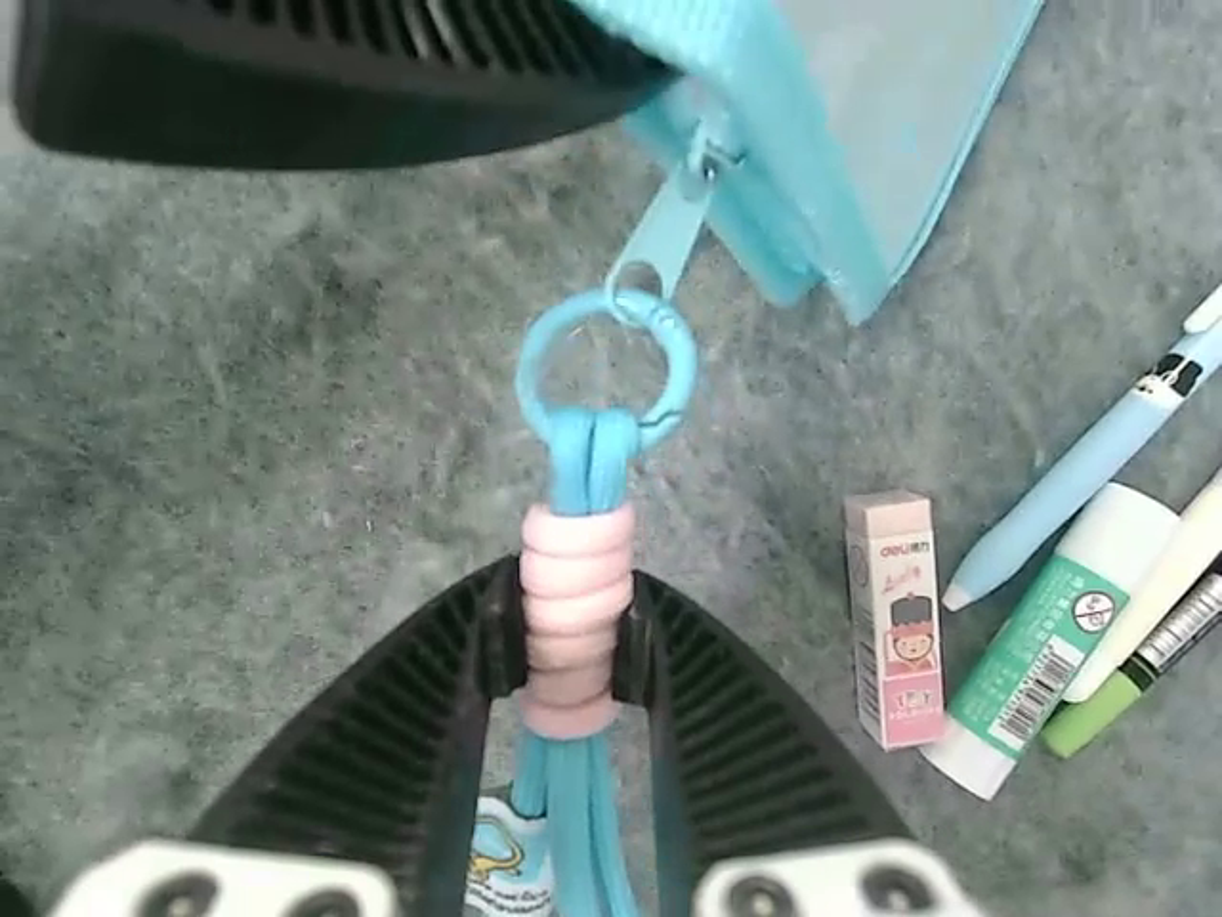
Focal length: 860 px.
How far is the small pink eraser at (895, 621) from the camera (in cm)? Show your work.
Actual span ≈ 6.1 cm
Edges: (887, 493), (903, 747)
Apparent span = √((903 − 887)² + (747 − 493)²) = 255 px
Distance = focal length × actual span ÷ apparent span = 860 × 6.1 ÷ 255 = 20.6 cm
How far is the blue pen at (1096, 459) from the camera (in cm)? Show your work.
Actual span ≈ 1.2 cm
Edges: (1077, 441), (1113, 475)
Apparent span = √((1113 − 1077)² + (475 − 441)²) = 50 px
Distance = focal length × actual span ÷ apparent span = 860 × 1.2 ÷ 50 = 20.6 cm
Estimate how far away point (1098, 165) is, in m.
0.219
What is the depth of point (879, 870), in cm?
7.7
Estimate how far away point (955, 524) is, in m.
0.218
